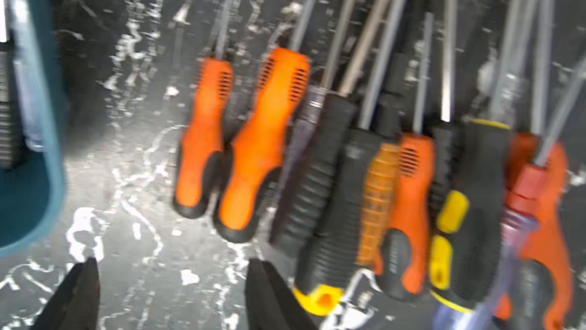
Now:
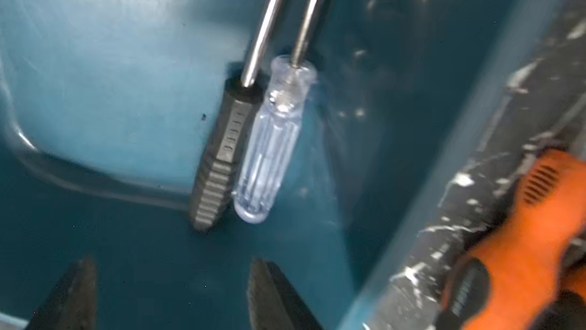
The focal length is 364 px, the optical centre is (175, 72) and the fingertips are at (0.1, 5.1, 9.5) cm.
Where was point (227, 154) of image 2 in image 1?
[1, 95]
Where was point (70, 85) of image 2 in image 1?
out of view
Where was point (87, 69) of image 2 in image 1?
out of view
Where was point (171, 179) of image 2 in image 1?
out of view
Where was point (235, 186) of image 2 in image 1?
[20, 123]
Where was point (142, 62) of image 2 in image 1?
out of view
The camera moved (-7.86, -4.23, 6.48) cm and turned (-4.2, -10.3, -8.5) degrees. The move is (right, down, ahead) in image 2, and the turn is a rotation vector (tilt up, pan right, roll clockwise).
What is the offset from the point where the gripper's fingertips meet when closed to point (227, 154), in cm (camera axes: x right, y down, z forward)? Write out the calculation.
Match in image 1: (1, 95)
Lens distortion: small
Without the rotation = (1, 95) rotated by (4.2, 10.3, 8.5) degrees = (76, 48)
Parallax in x = 76 - 227 = -151 px
Pixels from centre = 76 - 175 = -99 px
Depth = (focal length * move right - pixels from centre * move ahead) / parallax = (364 * (-7.86) - (-99) * 6.48) / (-151) = (-2861.04 - (-641.52)) / (-151) = -2219.52 / (-151) = 14.7 cm
Right of the camera ~ 2.1 cm
Down from the camera ~ 3.1 cm
Offset = (right, down, depth) - fingertips = (2.1, 3.1, 14.7) - (0.1, 5.1, 9.5) = (2.0, -2.0, 5.2) cm
Is that point where the fingertips would close? no
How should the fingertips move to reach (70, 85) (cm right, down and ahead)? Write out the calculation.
Match in image 1: out of view, so can't triangulate
Estimated depth ~ 16.0 cm
Right of the camera = (x - centre x) * depth / focal length = (70 - 175) * 16.0 / 364 = -4.6 cm
Down from the camera = (y - centre y) * depth / focal length = (85 - 72) * 16.0 / 364 = 0.6 cm
Offset = (right, down, depth) - fingertips = (-4.6, 0.6, 16.0) - (0.1, 5.1, 9.5) = (-4.7, -4.5, 6.5) cm
Is that point where the fingertips would close? no
